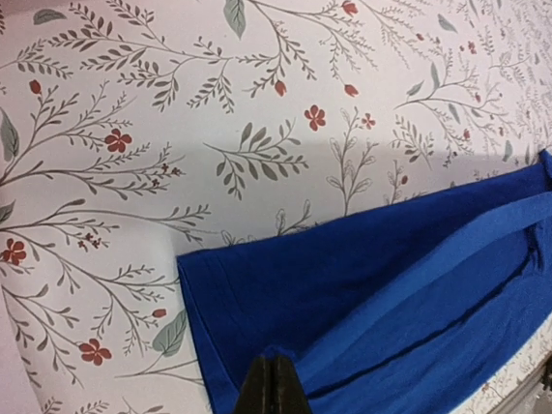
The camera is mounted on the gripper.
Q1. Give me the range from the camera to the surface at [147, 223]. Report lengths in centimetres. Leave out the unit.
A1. 17.7

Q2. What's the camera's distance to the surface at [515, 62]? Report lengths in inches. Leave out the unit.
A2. 13.2

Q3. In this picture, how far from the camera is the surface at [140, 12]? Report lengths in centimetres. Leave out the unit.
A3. 17.0

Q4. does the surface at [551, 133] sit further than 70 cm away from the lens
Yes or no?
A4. No

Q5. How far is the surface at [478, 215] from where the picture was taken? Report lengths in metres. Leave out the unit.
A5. 0.266

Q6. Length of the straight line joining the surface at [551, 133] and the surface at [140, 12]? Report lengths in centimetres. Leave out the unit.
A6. 55.3

